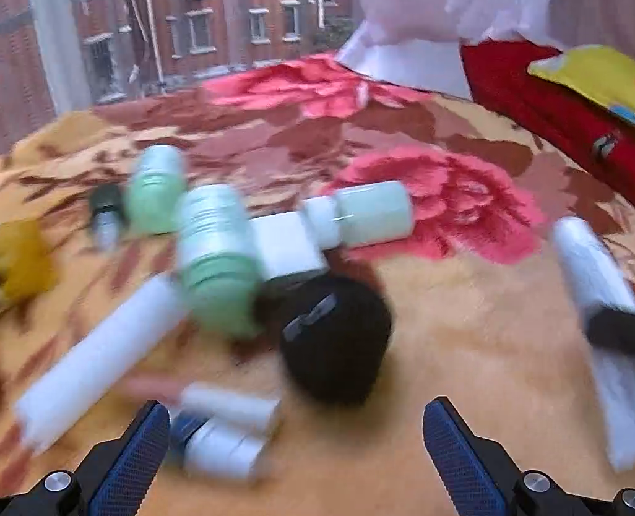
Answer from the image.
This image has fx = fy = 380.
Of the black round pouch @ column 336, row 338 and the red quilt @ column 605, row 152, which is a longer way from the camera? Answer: red quilt
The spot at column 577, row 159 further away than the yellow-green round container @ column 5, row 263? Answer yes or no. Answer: Yes.
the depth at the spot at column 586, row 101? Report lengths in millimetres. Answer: 367
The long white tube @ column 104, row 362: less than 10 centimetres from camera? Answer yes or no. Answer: No.
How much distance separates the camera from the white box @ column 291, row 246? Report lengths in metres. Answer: 0.237
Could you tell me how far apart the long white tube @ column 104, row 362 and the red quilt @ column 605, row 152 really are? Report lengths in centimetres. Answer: 52.3
